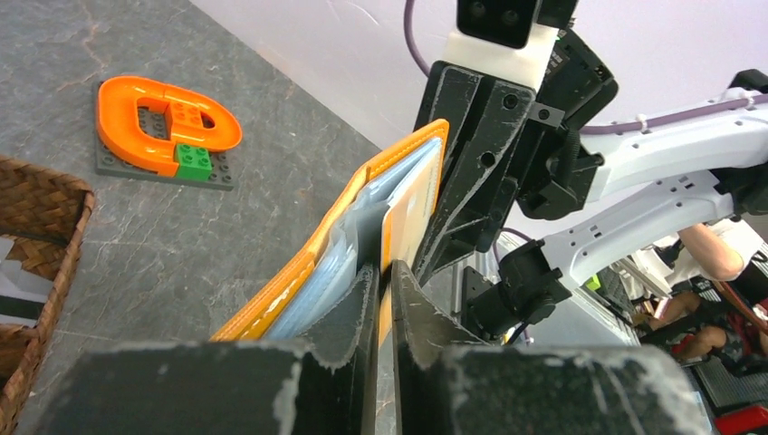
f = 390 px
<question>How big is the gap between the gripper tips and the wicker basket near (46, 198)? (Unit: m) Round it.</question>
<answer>0.26 m</answer>
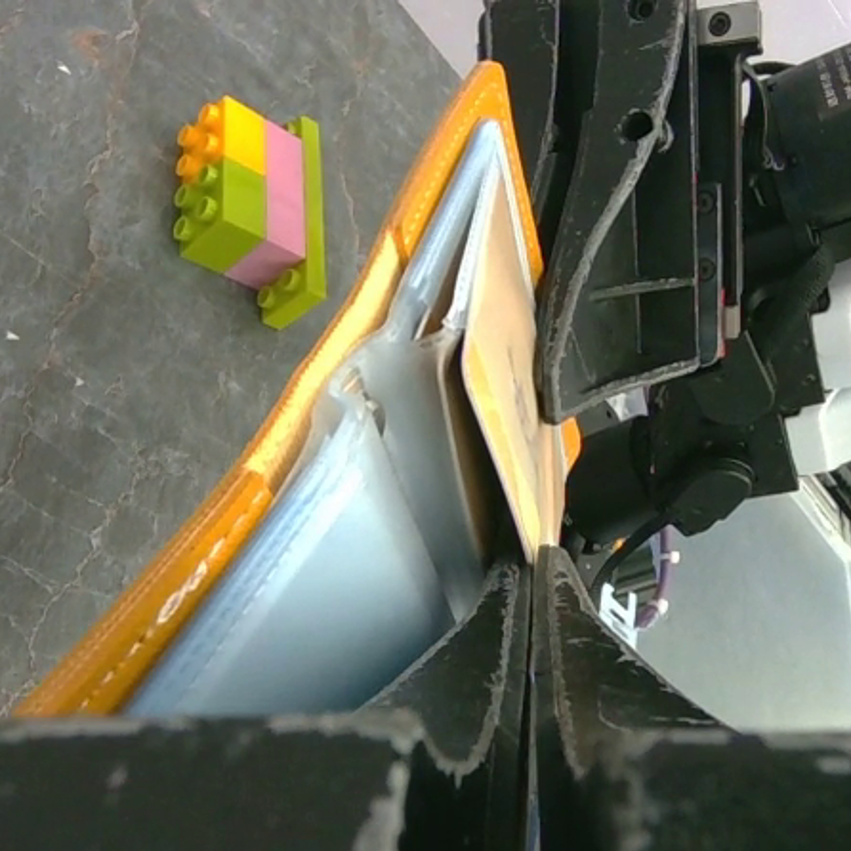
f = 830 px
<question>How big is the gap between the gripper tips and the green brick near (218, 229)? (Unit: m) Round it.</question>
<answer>0.24 m</answer>
